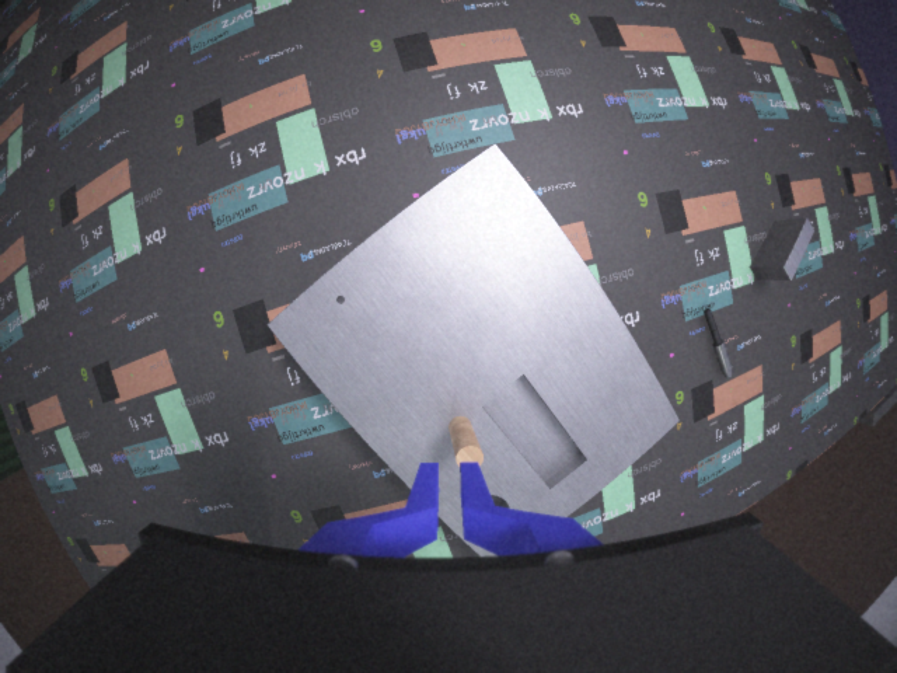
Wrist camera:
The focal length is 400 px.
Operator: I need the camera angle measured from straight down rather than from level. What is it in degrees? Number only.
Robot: 9
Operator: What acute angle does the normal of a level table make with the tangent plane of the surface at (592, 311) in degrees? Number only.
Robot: 90
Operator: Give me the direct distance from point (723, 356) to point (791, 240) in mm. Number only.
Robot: 112
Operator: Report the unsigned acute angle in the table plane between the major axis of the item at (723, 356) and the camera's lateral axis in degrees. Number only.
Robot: 59
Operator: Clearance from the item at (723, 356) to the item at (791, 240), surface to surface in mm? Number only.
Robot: 62
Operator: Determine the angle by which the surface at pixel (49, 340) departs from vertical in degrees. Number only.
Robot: 90
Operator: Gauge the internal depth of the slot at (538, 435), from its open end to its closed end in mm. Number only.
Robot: 11
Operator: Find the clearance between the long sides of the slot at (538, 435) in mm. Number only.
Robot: 29
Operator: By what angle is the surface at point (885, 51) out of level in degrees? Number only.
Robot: 90
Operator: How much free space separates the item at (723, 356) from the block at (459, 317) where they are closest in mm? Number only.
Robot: 69
